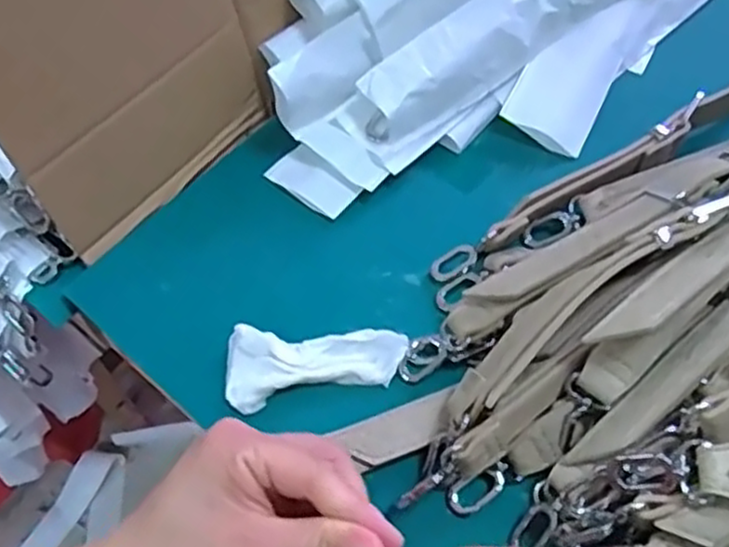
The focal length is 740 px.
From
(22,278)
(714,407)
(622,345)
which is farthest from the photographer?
(22,278)

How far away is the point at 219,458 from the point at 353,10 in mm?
297

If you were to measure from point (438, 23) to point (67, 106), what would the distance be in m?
0.234

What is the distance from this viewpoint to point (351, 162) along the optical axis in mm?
468

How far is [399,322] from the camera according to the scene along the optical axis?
16.69 inches

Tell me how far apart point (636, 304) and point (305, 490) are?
173mm

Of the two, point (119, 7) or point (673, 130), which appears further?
point (673, 130)

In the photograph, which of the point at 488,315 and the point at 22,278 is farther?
the point at 22,278

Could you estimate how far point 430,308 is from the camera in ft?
1.402

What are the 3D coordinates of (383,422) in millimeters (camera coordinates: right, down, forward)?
(10, 76, 375)

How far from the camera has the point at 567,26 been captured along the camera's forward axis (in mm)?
516

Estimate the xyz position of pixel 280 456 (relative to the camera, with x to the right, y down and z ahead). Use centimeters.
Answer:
(-3.3, 7.2, 28.9)

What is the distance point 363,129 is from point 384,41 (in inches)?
2.19

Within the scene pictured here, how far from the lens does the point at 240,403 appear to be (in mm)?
389

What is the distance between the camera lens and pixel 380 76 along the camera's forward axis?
1.480ft

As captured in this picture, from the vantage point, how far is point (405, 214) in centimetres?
45.5

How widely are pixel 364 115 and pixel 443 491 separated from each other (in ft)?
0.781

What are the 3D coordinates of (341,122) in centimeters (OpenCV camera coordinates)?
(-1.5, -9.7, 47.2)

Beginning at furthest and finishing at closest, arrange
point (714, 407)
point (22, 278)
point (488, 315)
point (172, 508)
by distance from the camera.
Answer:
point (22, 278), point (488, 315), point (714, 407), point (172, 508)

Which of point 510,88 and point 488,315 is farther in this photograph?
point 510,88

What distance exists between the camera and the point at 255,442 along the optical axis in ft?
0.957

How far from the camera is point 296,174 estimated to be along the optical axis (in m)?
0.472

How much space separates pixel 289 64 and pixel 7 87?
0.159 meters
